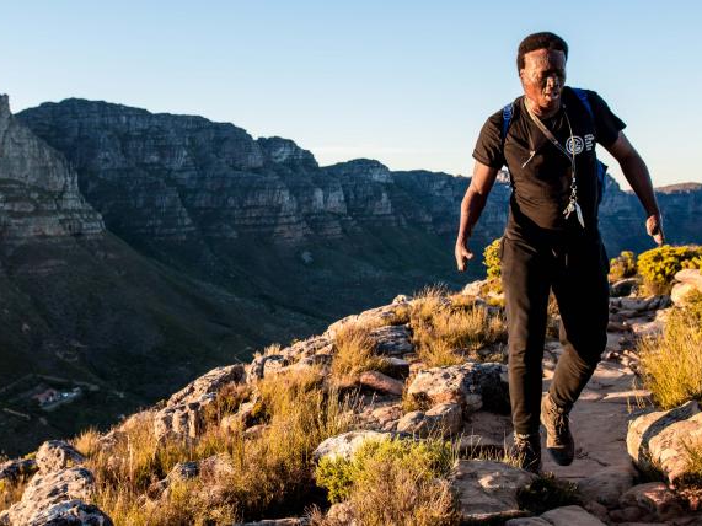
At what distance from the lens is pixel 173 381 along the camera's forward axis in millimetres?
69809

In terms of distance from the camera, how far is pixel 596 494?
3695 mm

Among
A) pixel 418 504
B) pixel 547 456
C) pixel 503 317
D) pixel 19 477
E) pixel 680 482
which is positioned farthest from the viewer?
pixel 503 317

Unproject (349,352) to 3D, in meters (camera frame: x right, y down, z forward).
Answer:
(-0.01, 0.97, 6.99)

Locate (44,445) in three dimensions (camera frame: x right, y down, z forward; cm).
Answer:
(-348, 208, 724)

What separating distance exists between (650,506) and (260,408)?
3.58m

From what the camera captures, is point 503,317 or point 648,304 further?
point 648,304

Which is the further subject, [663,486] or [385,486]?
[663,486]

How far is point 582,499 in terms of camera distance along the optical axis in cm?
356

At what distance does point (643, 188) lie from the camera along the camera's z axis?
405cm

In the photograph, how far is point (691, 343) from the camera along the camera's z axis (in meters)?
5.32

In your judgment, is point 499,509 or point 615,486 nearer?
point 499,509

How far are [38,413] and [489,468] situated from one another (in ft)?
193

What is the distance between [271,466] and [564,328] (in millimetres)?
1977

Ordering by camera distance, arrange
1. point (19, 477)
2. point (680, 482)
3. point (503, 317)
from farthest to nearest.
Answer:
point (503, 317), point (19, 477), point (680, 482)

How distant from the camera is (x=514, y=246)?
150 inches

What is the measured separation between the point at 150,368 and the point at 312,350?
69213 mm

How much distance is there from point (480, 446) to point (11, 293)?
8451 centimetres

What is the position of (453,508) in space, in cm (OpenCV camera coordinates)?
(48, 115, 302)

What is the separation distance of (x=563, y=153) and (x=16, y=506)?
173 inches

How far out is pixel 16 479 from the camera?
7272 millimetres

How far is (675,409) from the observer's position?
4172 millimetres

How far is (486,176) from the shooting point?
12.7 ft
